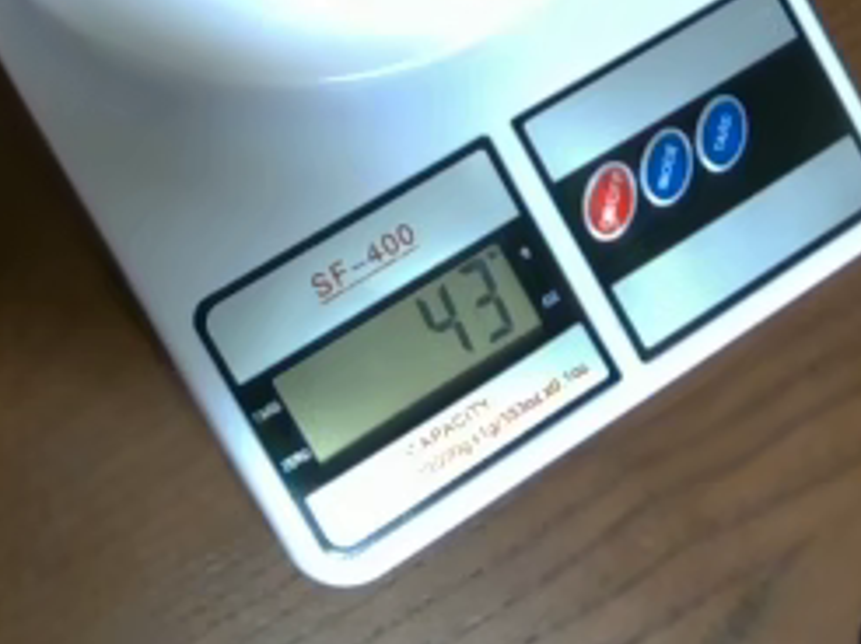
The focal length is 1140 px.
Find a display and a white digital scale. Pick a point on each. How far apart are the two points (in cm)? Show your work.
Display: pixel (425, 341), depth ≈ 22.0 cm
White digital scale: pixel (453, 215), depth ≈ 22.1 cm
Offset in the image plane ≈ 2.5 cm
Depth offset = 22.1 − 22.0 = 0.1 cm
Total distance = √(offset in the image plane² + depth offset²) = √(2.5² + 0.1²) = 2.5 cm
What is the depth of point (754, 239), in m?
0.234
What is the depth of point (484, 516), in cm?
23.3
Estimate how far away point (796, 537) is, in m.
0.242
